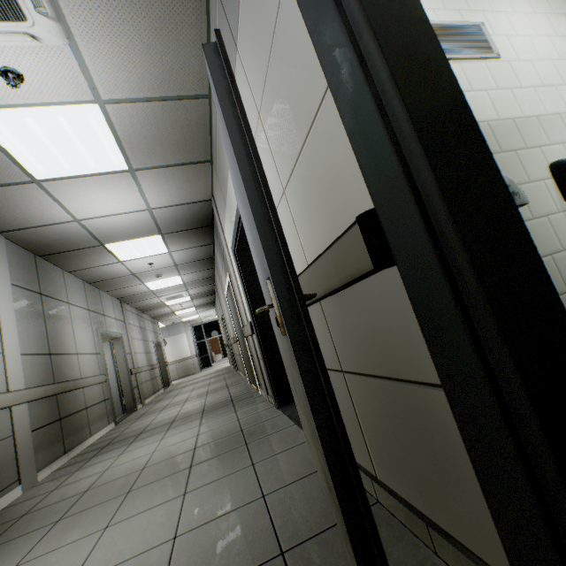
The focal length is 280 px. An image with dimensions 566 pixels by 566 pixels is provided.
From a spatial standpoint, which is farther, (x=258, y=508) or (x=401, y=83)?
(x=258, y=508)

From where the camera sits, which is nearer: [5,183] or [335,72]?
[335,72]

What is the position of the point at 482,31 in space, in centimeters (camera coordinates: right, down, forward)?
(153, -193, 217)

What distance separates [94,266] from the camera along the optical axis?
5879mm

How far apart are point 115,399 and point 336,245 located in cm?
884

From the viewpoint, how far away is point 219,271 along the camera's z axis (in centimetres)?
720

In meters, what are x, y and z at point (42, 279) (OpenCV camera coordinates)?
(-4.05, -0.05, 4.76)

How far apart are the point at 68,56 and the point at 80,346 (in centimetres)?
505

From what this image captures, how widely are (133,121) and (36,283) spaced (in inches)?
136

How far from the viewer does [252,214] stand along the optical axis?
1008mm

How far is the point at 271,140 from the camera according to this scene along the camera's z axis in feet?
5.15

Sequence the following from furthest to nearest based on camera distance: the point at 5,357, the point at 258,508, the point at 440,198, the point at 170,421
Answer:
the point at 170,421, the point at 5,357, the point at 258,508, the point at 440,198

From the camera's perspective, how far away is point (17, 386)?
353 centimetres

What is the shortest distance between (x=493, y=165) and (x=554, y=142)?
2164mm

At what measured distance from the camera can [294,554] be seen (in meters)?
1.16

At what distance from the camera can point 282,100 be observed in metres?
1.31

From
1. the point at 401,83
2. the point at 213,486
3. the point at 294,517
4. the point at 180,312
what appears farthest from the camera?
the point at 180,312

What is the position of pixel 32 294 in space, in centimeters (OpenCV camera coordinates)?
(-388, 18, 438)

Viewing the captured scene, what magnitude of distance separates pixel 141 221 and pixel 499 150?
4.73m

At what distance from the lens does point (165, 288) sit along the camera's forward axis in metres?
9.13

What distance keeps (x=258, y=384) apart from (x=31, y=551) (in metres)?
3.22

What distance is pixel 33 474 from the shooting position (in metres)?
3.43

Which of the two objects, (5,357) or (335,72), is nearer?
(335,72)
